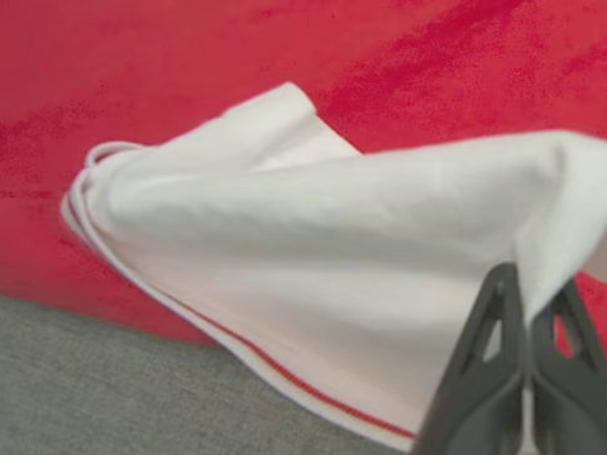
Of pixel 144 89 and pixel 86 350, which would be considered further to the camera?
pixel 144 89

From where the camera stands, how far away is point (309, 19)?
25.4 cm

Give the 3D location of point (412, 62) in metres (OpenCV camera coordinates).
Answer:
(0.040, -0.062, 0.234)

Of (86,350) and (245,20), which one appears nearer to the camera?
(86,350)

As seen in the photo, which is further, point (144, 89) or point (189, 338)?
point (144, 89)

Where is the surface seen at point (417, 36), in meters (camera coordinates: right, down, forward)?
(0.043, -0.074, 0.238)

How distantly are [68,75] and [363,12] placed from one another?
0.113 m

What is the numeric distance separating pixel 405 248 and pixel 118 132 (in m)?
0.159

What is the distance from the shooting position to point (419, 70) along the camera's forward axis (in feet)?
0.770

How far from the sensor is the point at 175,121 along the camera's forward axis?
0.249 metres

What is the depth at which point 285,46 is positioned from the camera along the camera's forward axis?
25.1cm

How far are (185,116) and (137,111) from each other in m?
0.018

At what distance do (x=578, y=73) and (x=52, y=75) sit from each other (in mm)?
199

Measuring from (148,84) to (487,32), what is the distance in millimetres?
129

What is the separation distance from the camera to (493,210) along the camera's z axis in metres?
0.111

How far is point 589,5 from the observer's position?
0.228 m

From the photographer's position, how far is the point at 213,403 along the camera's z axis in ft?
0.692

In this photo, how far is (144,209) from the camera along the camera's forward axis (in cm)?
15.2

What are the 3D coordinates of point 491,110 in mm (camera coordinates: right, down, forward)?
(67, -43, 221)

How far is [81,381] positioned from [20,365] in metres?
0.022

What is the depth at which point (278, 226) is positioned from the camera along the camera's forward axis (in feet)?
0.447
